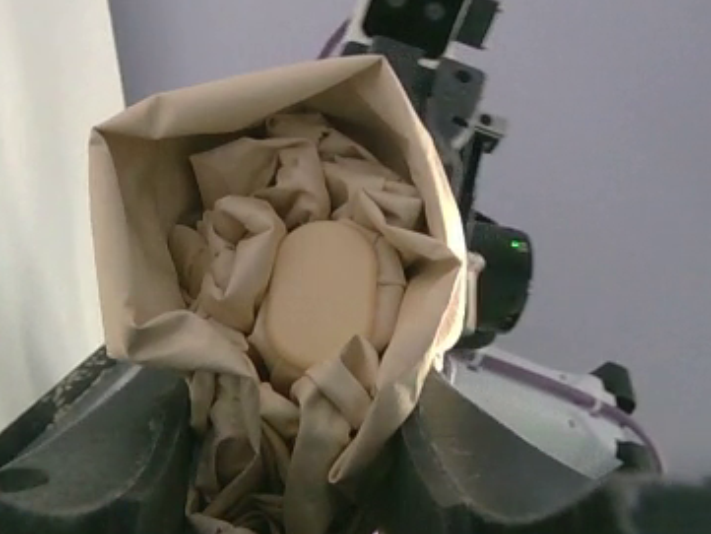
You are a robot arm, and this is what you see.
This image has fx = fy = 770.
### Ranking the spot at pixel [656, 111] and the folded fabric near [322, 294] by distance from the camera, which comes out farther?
the spot at pixel [656, 111]

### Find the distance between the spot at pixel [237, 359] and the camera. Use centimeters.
10.4 cm

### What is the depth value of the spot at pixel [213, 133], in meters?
0.114 m

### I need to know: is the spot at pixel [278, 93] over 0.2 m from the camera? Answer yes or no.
no

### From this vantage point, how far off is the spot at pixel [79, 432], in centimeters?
8.6 cm

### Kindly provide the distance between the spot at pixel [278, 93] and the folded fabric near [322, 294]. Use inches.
1.2 in

